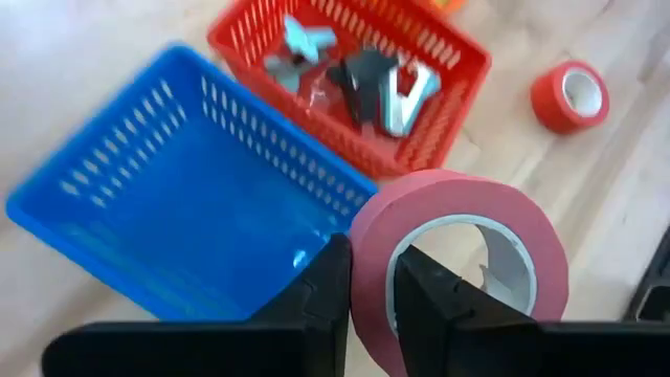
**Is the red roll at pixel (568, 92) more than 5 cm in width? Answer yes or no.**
Yes

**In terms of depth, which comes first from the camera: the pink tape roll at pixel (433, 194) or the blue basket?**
The pink tape roll

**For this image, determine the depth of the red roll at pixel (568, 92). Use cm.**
36.2 cm

